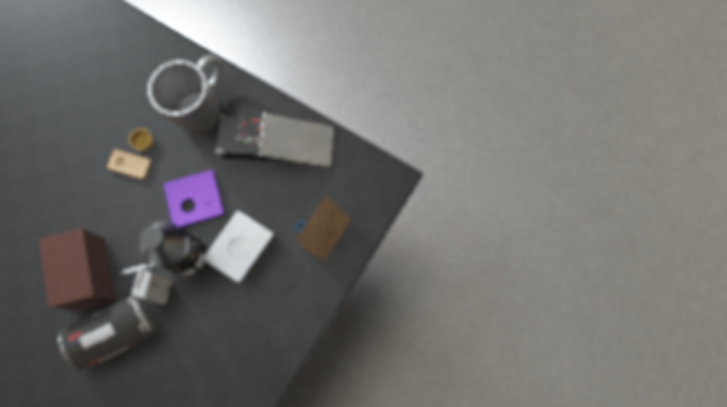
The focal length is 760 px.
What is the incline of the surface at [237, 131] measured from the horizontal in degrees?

0°

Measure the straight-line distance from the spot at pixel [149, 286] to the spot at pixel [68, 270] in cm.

12 cm

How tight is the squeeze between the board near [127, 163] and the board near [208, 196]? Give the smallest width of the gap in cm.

4 cm

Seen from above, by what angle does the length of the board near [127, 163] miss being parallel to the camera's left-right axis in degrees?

18°

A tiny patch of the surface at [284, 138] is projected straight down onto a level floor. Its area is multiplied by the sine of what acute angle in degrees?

65°

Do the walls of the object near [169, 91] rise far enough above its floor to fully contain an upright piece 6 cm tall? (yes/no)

Yes

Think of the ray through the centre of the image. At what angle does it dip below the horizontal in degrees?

76°

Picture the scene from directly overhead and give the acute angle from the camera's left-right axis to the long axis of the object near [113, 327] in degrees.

26°

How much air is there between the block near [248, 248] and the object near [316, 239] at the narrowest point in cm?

5 cm

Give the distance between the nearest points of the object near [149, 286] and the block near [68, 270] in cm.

6 cm

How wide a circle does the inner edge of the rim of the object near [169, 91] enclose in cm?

8 cm

